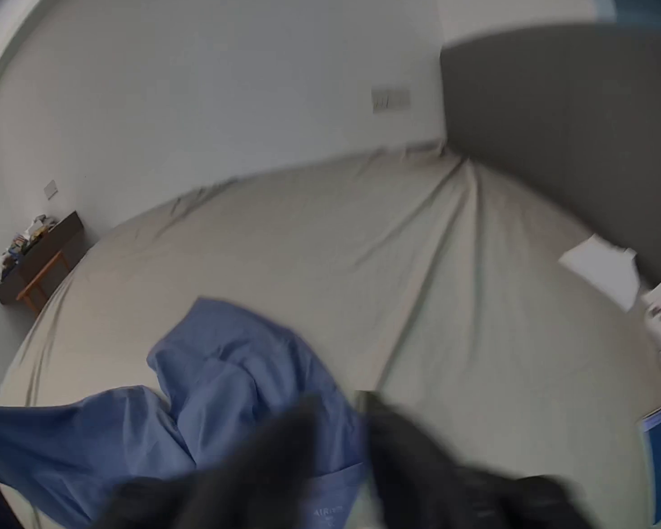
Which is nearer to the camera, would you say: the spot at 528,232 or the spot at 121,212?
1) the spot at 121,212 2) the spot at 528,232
2
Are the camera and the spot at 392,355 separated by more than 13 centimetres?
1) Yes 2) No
1
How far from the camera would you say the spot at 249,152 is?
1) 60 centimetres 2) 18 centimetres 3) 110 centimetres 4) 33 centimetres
3
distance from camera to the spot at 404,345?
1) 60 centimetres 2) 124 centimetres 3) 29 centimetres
3
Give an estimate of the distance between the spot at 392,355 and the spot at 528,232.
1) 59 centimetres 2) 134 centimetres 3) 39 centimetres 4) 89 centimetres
3
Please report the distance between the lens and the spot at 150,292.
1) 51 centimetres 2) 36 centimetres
1
